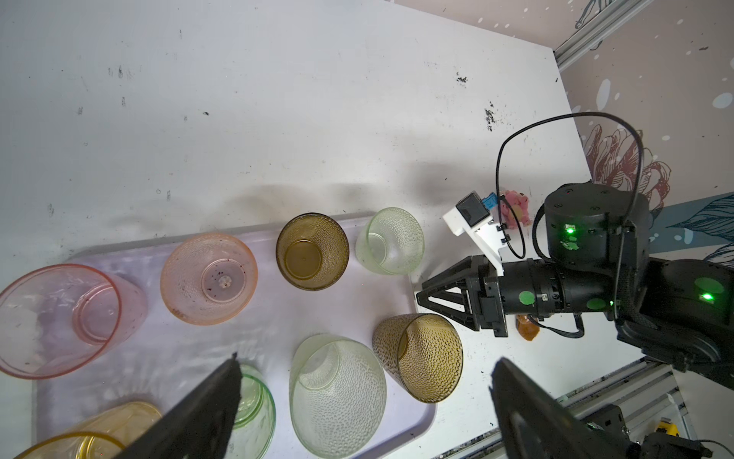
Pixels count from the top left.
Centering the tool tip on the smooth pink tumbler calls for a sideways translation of 26.9 cm left.
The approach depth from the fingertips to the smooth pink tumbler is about 12.2 cm.
